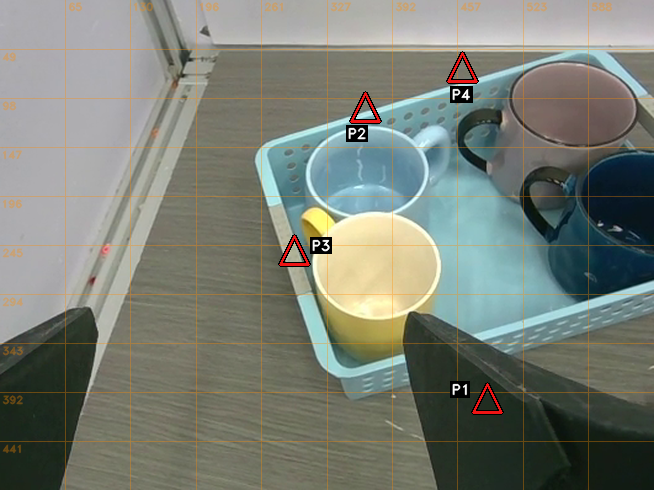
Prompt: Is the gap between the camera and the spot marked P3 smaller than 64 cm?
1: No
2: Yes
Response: 2

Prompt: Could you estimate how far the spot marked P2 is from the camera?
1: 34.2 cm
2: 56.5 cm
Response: 2

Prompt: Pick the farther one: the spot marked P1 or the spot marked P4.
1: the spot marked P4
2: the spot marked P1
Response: 1

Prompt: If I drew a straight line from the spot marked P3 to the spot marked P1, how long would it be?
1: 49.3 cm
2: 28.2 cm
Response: 2

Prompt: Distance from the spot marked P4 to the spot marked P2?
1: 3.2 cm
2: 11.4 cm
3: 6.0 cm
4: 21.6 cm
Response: 2

